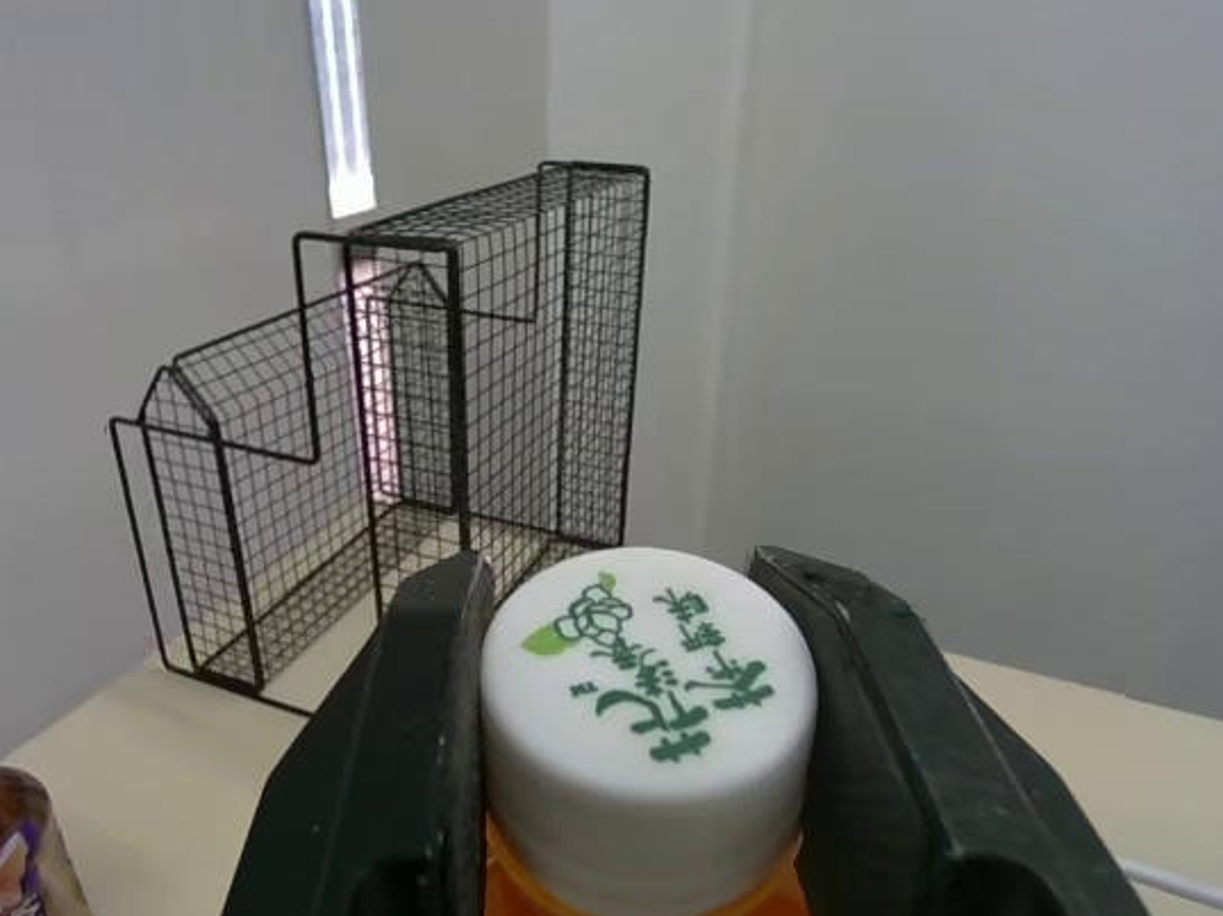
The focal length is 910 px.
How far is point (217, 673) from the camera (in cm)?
56.5
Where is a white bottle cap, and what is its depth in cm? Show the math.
Pixel: (646, 678)
Edges: (485, 736), (810, 736)
Apparent size = 810 - 485 = 325 px
Actual size: about 2.7 cm
Distance from the camera = focal length * actual size / apparent size = 910 * 2.7 / 325 = 7.6 cm
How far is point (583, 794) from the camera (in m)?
0.07
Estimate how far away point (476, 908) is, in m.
0.07
